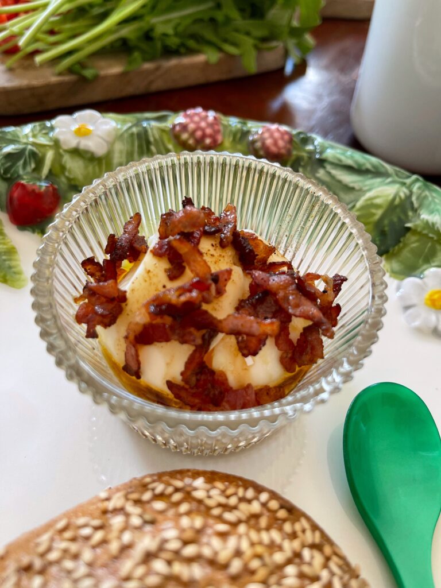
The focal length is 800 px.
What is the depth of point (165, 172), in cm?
26.3
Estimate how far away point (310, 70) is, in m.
0.42
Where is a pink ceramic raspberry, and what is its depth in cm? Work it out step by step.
Location: (197, 129)
Edge pixels: (171, 126), (221, 132)
Size in pixels = sqrt((221 - 171)**2 + (132 - 126)**2) = 50 px
Physical size ~ 1.9 cm
Depth = focal length * physical size / size in pixels = 800 * 1.9 / 50 = 30.4 cm
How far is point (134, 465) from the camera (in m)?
0.23
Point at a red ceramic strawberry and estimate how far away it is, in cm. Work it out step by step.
Location: (31, 202)
Edge pixels: (7, 211), (58, 193)
Size in pixels = sqrt((58 - 7)**2 + (211 - 193)**2) = 54 px
Physical size ~ 1.9 cm
Depth = focal length * physical size / size in pixels = 800 * 1.9 / 54 = 28.1 cm
